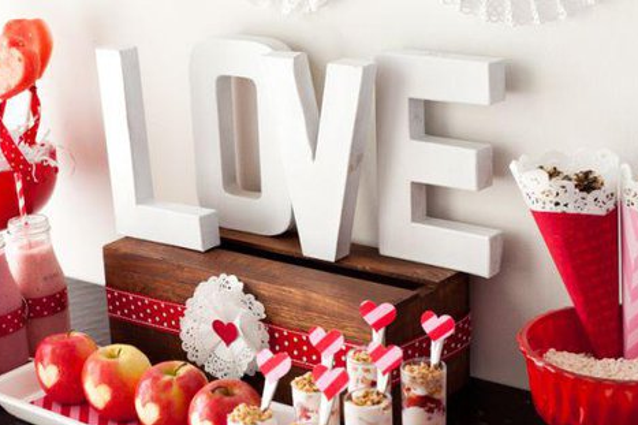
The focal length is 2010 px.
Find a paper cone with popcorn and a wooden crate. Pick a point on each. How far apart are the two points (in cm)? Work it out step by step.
Paper cone with popcorn: at (579, 232), depth ≈ 180.4 cm
Wooden crate: at (288, 290), depth ≈ 197.6 cm
Difference across the image ≈ 26.1 cm
Depth difference = 197.6 - 180.4 = 17.2 cm
Total distance = sqrt(difference across the image^2 + depth difference^2) = sqrt(26.1^2 + 17.2^2) = 31.3 cm
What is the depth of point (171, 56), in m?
2.21
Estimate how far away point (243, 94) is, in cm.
215.3
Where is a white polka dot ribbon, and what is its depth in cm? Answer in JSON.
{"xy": [276, 334], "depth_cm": 200.3}
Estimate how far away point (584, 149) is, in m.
1.85
